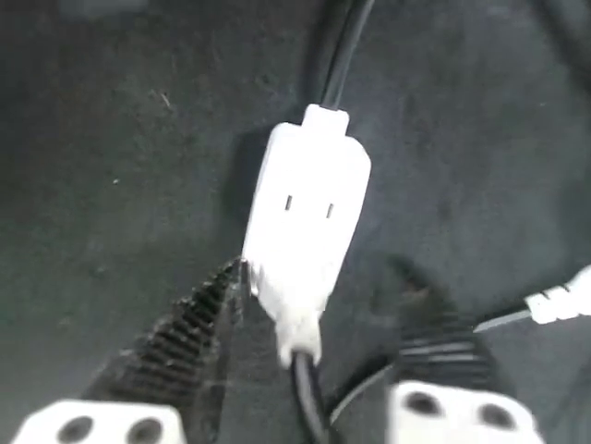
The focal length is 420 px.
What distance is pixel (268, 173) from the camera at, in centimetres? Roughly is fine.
Roughly 12 cm.
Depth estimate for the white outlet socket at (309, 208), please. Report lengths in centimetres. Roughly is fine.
Around 12 cm.
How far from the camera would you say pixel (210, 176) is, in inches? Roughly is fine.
Close to 5 in.
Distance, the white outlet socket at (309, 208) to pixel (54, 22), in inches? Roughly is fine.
Roughly 3 in in a straight line.
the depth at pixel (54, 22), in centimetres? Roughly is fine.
Roughly 11 cm from the viewpoint.
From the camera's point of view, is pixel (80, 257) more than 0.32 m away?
nope
